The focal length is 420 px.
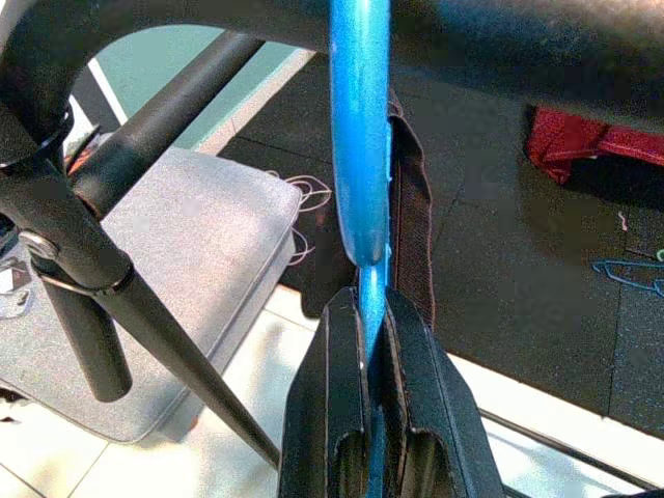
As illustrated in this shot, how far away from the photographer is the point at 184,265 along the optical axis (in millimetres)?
724

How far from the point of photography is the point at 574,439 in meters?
0.86

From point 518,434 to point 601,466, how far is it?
0.15m

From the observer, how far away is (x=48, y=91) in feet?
0.33

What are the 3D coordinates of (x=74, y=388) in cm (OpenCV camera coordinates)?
(-36.7, 20.5, 60.2)

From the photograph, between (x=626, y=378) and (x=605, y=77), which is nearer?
(x=605, y=77)

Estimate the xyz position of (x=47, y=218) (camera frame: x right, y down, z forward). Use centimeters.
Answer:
(-8.3, -0.8, 12.3)

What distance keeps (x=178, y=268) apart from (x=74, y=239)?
24.20 inches

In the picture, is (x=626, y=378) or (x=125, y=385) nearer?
(x=125, y=385)

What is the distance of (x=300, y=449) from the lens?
2.59 inches

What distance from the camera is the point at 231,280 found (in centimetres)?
72.1

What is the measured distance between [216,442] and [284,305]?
1.154ft

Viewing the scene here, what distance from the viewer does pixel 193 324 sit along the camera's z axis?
2.179 feet

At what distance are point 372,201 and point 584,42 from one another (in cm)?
4.5

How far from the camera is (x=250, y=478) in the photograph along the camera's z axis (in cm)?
85.1

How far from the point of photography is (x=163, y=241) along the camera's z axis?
0.76m

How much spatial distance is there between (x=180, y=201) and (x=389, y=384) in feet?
2.64

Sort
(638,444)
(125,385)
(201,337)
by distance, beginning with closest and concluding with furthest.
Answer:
(125,385) → (201,337) → (638,444)

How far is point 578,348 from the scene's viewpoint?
0.97 m

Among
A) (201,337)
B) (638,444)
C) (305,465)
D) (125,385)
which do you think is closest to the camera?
(305,465)

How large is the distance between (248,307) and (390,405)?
74.1cm

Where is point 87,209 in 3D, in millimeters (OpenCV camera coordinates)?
(-78, -11, 135)

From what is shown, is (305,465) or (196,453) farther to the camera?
(196,453)
